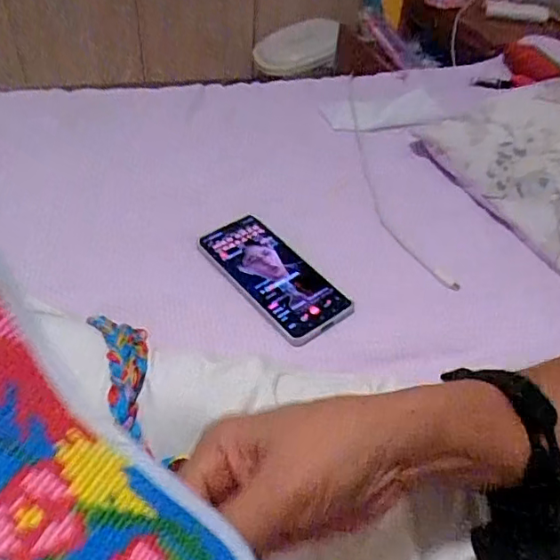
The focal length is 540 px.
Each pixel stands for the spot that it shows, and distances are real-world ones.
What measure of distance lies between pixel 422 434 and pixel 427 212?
0.428 meters

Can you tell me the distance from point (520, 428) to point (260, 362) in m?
0.173

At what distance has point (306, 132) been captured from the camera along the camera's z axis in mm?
784

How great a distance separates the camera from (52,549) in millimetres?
161

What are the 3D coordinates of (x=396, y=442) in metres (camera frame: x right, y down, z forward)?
(0.049, 0.069, 0.231)

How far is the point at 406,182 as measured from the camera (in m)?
0.669

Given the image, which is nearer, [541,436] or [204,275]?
[541,436]

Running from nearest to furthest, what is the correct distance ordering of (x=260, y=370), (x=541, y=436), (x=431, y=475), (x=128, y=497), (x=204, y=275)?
(x=128, y=497)
(x=431, y=475)
(x=541, y=436)
(x=260, y=370)
(x=204, y=275)

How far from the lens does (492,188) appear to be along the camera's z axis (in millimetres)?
651

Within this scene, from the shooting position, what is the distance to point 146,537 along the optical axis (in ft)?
0.595

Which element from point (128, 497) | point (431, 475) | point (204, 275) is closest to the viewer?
point (128, 497)

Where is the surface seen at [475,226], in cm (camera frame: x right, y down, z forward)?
(22.4, -6.2, 62.3)

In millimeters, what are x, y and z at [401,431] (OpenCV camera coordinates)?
(53, 66, 235)

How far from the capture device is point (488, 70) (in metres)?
1.136

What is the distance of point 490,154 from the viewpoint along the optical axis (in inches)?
26.01

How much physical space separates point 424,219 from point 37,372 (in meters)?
0.522

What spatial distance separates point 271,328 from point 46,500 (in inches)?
13.34

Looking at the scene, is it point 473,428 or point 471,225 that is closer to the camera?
point 473,428

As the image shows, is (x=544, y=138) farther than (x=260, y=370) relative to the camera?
Yes

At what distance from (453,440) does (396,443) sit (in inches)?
1.55

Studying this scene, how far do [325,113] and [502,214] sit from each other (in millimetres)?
296

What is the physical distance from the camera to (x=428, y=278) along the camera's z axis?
578 millimetres

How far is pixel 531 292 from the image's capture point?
57.1 cm
